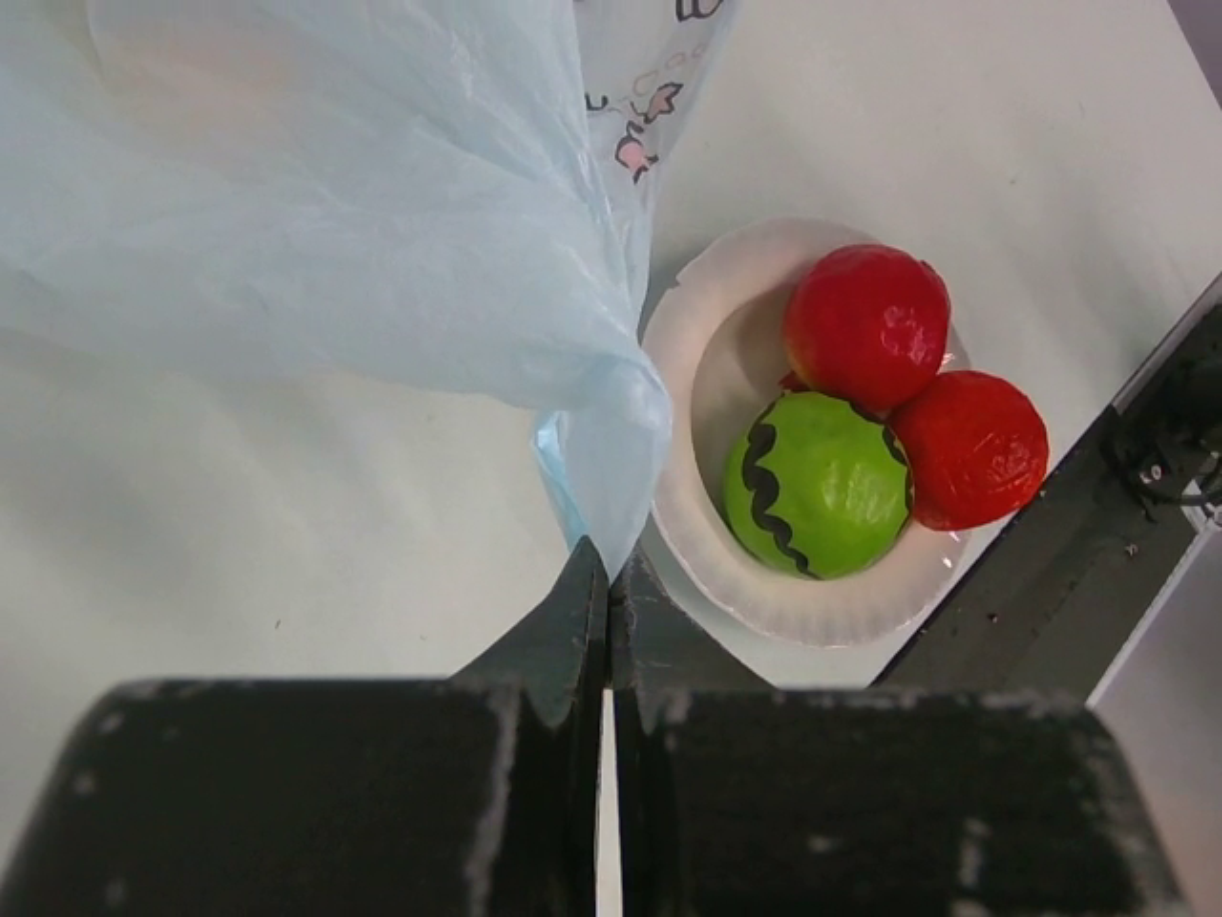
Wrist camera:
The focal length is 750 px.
Would the centre of the photo get closer to the green fruit at x=816, y=472 if the green fruit at x=816, y=472 were nudged slightly rightward? no
Moving your eyes upward from the bottom of the picture, which do you hit first: the red fruit at x=867, y=316 or the green fruit at x=816, y=472? the green fruit
If the red fruit at x=867, y=316 were pushed directly toward the centre of the photo, which way would it move in the image, right or left? left
Counting pixel rows from the top of the image, which of the red fruit at x=867, y=316 or the green fruit at x=816, y=472 has the lower row index? the red fruit
Is a small leftward camera yaw a good way to centre the green fruit at x=816, y=472? no
